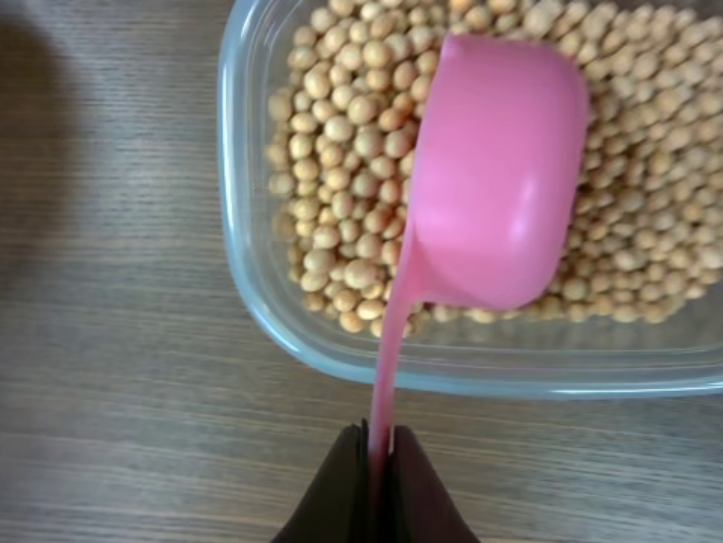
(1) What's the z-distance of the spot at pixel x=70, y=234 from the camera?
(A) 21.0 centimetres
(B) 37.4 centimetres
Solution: (A)
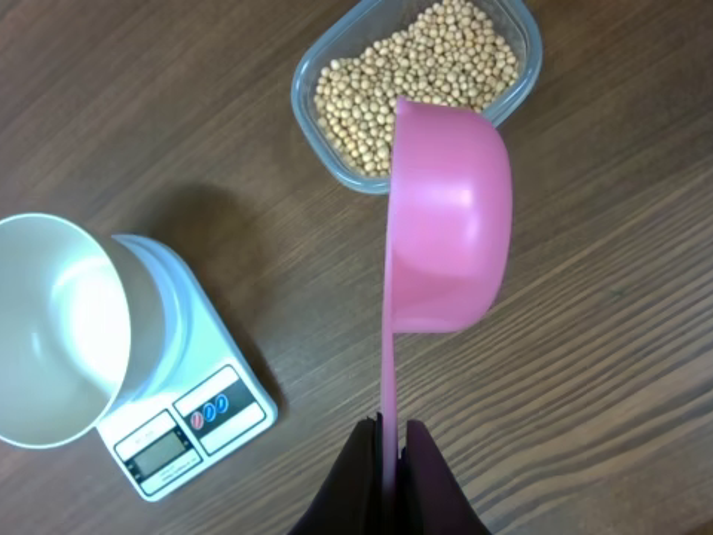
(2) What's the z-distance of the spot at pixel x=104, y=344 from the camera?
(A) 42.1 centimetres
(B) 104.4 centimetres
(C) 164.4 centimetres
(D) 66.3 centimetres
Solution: (A)
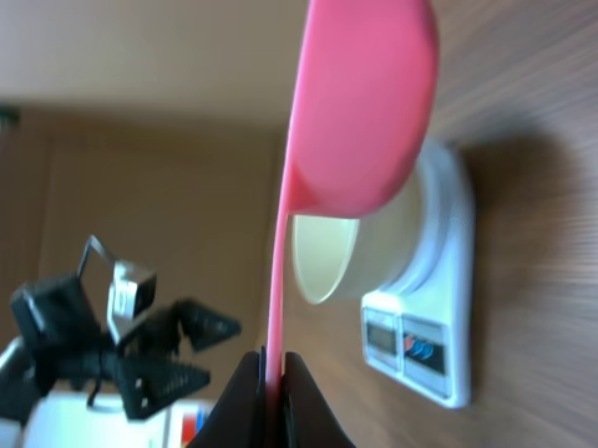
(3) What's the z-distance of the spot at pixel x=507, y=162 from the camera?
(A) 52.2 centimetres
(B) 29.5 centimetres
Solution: (B)
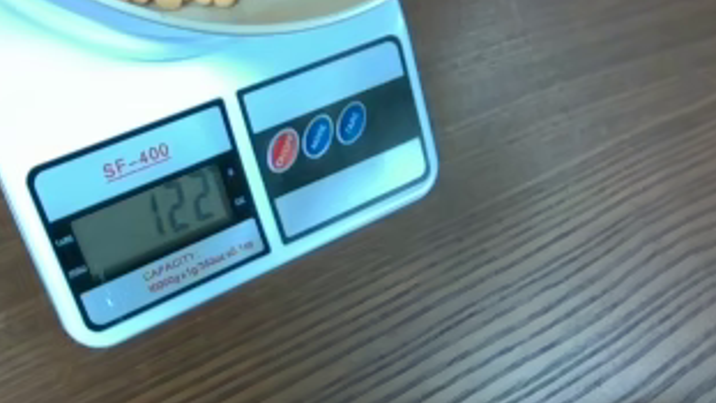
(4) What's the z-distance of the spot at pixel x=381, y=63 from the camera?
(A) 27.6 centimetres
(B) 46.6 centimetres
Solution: (A)
